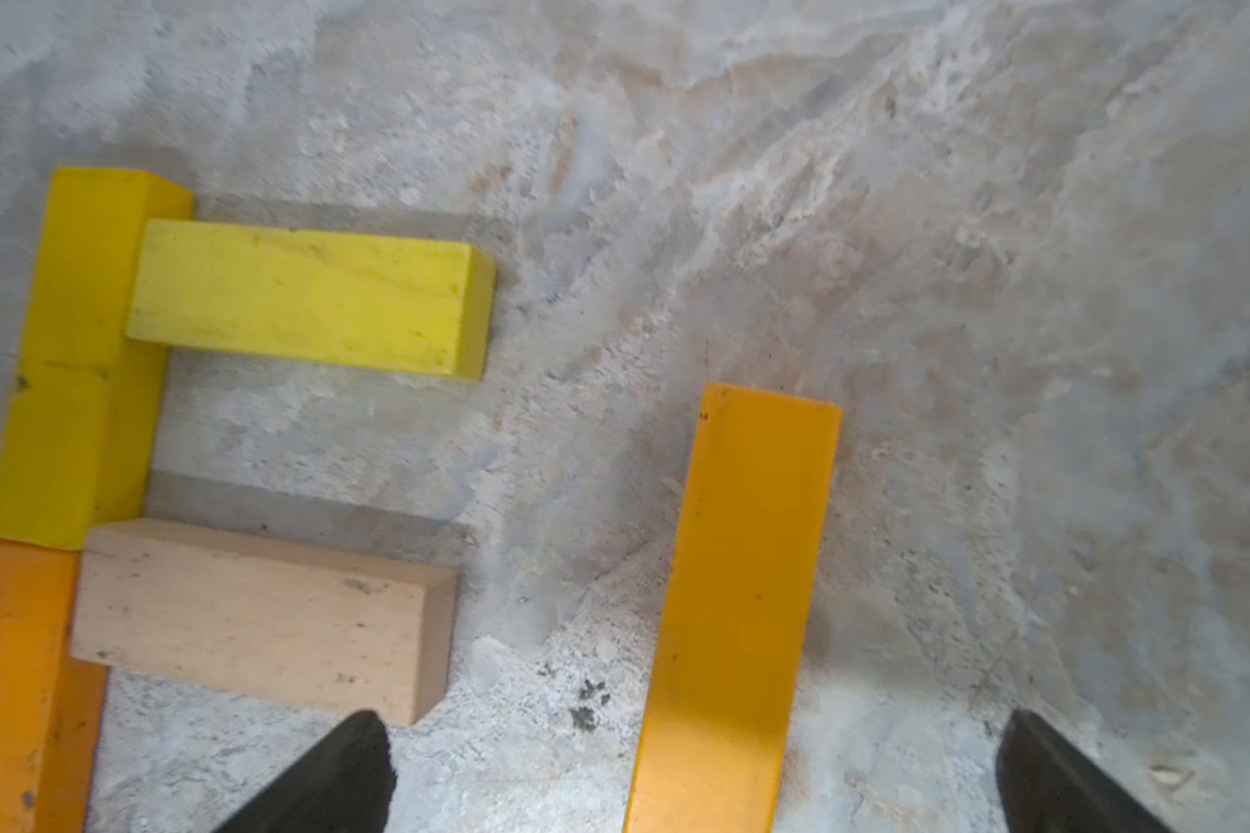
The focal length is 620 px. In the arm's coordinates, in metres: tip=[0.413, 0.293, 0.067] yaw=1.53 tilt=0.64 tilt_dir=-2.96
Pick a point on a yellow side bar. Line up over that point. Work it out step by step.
Yellow side bar: at (75, 456)
Where the gripper would land: (712, 676)
Error right in the picture ≈ -0.162 m
Error up in the picture ≈ 0.041 m
Picture right, in the arm's axes = (cos(yaw), sin(yaw)) = (cos(1.53), sin(1.53)) = (0.041, 0.999)
Picture up, in the arm's axes = (-sin(yaw), cos(yaw)) = (-0.999, 0.041)
Move = error right · picture right + error up · picture up = -0.162 · (0.041, 0.999) + 0.041 · (-0.999, 0.041) = (-0.048, -0.160) m
Goal = tip + move = (0.413, 0.293) + (-0.048, -0.160) = (0.365, 0.133) m
Length of the move = √((-0.048)² + (-0.160)²) = 0.167 m
Lined up already (within 0.02 m)? 0.167 ≥ 0.02, so no
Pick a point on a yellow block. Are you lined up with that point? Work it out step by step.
Yellow block: at (701, 809)
Where the gripper would land: (712, 676)
Error right in the picture ≈ -0.002 m
Error up in the picture ≈ -0.024 m
Picture right, in the arm's axes = (cos(yaw), sin(yaw)) = (cos(1.53), sin(1.53)) = (0.041, 0.999)
Picture up, in the arm's axes = (-sin(yaw), cos(yaw)) = (-0.999, 0.041)
Move = error right · picture right + error up · picture up = -0.002 · (0.041, 0.999) + (-0.024) · (-0.999, 0.041) = (0.024, -0.003) m
Goal = tip + move = (0.413, 0.293) + (0.024, -0.003) = (0.437, 0.290) m
Length of the move = √(0.024² + (-0.003)²) = 0.024 m
Lined up (within 0.02 m)? 0.024 ≥ 0.02, so no
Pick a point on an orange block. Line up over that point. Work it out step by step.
Orange block: at (14, 782)
Where the gripper would land: (712, 676)
Error right in the picture ≈ -0.175 m
Error up in the picture ≈ -0.033 m
Picture right, in the arm's axes = (cos(yaw), sin(yaw)) = (cos(1.53), sin(1.53)) = (0.041, 0.999)
Picture up, in the arm's axes = (-sin(yaw), cos(yaw)) = (-0.999, 0.041)
Move = error right · picture right + error up · picture up = -0.175 · (0.041, 0.999) + (-0.033) · (-0.999, 0.041) = (0.026, -0.176) m
Goal = tip + move = (0.413, 0.293) + (0.026, -0.176) = (0.439, 0.117) m
Length of the move = √(0.026² + (-0.176)²) = 0.178 m
Lined up already (within 0.02 m)? 0.178 ≥ 0.02, so no
